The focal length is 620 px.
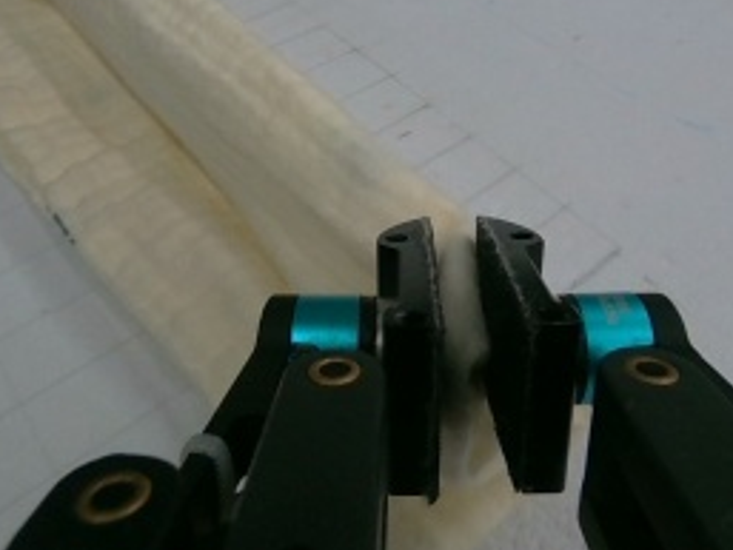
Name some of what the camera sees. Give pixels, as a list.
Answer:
- cloth (144, 123)

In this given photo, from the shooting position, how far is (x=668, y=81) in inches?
8.45

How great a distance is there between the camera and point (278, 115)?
0.130m

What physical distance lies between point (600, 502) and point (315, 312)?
0.042m

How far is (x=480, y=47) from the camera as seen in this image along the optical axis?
22.4 cm

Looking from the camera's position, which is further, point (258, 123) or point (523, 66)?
point (523, 66)

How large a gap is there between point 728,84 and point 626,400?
0.199 meters

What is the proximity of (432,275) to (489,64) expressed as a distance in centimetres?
15.7

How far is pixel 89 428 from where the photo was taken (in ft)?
0.456

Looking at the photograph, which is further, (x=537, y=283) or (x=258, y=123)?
(x=258, y=123)

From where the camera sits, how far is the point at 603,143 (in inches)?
7.65

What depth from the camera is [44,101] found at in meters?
0.199

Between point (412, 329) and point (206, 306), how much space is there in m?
0.084

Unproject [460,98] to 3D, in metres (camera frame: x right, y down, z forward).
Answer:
(0.032, -0.060, 0.206)

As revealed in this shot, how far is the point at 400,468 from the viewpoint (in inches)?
3.01

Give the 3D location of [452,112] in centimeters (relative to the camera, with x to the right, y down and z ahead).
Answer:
(2.8, -5.4, 20.2)

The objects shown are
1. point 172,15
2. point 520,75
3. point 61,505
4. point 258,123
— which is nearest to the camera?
point 61,505

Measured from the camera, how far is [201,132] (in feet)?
0.494
